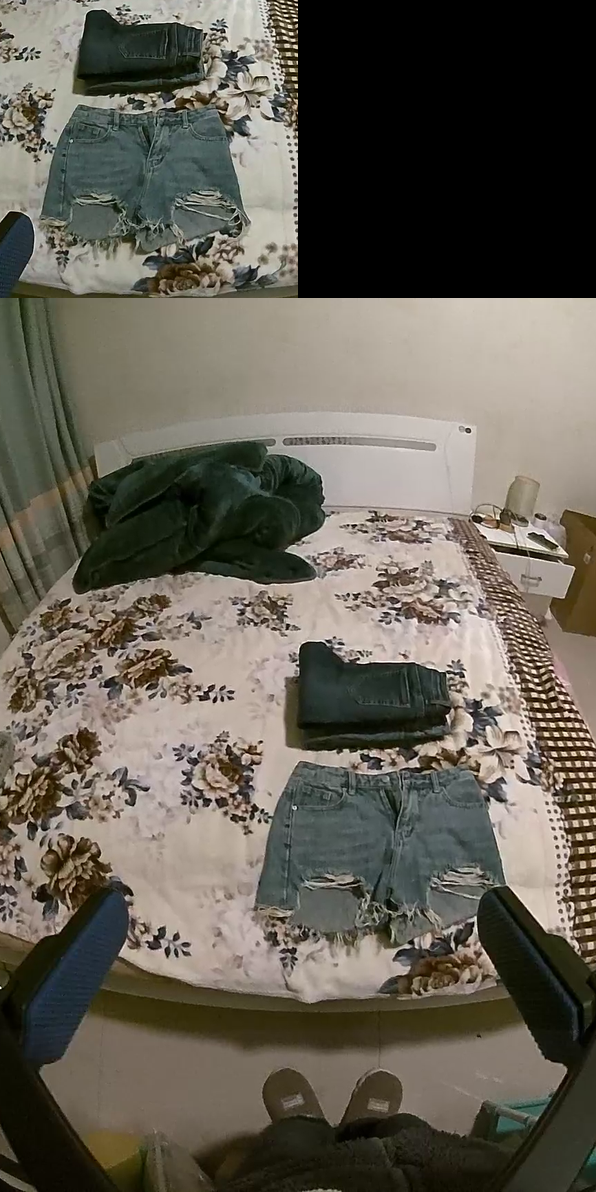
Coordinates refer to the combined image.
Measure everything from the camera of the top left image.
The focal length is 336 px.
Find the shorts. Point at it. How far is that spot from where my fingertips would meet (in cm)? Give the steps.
Where the fingertips would meet: at (175, 210), depth ≈ 12.9 cm
Shorts: at (143, 176), depth ≈ 75.7 cm
Ahead = object depth − fingertip depth = 75.7 − 12.9 = 62.8 cm
Right of the fingertips ≈ -6.7 cm
Down from the fingertips ≈ 9.8 cm
Total distance = √(ahead² + right² + down²) = √(62.8² + (-6.7)² + 9.8²) = 63.9 cm
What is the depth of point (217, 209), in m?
0.73
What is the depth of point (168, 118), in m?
0.83
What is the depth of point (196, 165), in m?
0.77
